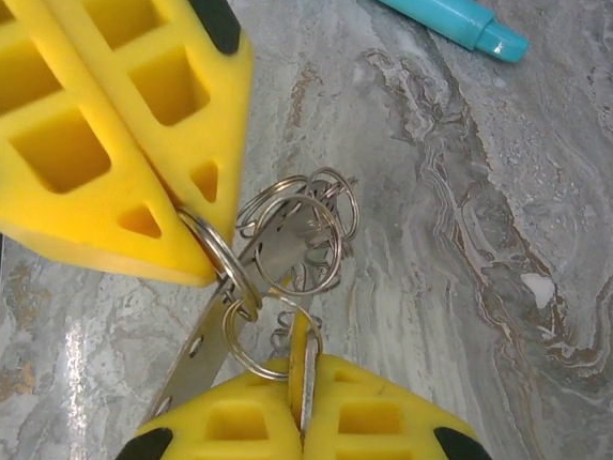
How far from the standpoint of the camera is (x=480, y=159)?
0.292m

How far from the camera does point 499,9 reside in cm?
39.3

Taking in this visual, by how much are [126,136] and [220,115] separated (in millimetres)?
15

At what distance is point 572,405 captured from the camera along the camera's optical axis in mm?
212

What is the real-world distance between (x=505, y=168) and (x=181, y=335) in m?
0.237

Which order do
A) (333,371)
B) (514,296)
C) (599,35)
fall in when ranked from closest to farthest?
(333,371) < (514,296) < (599,35)

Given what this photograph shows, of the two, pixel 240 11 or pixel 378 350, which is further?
pixel 240 11

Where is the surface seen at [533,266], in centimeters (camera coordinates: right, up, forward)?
(13.6, -2.2, 25.2)

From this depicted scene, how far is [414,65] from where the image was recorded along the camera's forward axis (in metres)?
0.339

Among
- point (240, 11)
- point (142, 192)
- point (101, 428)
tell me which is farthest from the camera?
point (240, 11)

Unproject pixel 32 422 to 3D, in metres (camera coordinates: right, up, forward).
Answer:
(-0.125, -0.088, 0.188)

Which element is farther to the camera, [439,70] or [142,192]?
[439,70]

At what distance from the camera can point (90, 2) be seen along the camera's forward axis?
0.062m

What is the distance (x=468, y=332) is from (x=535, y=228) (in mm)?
90

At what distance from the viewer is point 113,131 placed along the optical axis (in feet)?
0.201

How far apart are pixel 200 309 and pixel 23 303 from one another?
9.3cm

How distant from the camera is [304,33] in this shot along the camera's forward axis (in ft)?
1.148

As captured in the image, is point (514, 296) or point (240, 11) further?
point (240, 11)

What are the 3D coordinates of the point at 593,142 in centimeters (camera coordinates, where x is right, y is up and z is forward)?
(21.3, 6.5, 31.1)

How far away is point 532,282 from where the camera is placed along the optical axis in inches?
9.70

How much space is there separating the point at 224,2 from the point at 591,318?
258 millimetres

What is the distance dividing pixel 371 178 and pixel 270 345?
0.128 metres

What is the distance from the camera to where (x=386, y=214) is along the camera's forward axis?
0.262 metres
